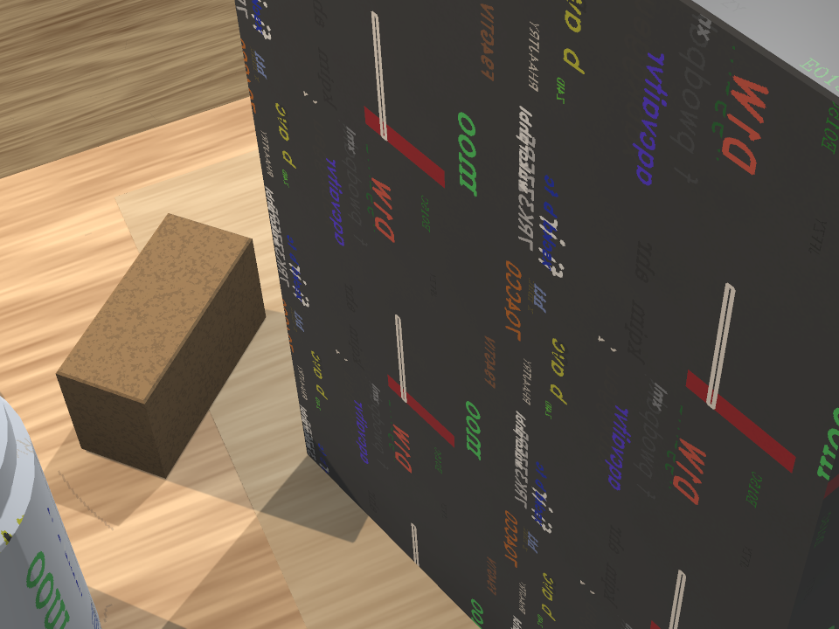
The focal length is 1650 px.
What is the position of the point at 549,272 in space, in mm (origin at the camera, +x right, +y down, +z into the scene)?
(29, -10, 374)

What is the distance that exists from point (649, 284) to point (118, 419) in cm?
27.6

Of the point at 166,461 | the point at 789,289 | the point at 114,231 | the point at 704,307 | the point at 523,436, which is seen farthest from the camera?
the point at 114,231

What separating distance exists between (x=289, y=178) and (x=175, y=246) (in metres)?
0.141

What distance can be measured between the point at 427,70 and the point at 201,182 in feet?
1.069

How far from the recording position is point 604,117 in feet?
1.058

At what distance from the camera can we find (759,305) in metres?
0.315

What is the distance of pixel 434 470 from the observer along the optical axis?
50.0cm

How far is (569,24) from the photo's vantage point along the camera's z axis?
0.315 m

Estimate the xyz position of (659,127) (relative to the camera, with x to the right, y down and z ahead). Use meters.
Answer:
(0.045, -0.035, 0.310)

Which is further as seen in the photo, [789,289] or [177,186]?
[177,186]

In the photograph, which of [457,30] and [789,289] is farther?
[457,30]

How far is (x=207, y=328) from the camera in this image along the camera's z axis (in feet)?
1.915

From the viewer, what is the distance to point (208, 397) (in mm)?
603

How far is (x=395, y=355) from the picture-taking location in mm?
475

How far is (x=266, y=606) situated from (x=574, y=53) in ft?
0.955

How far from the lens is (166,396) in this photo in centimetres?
56.8
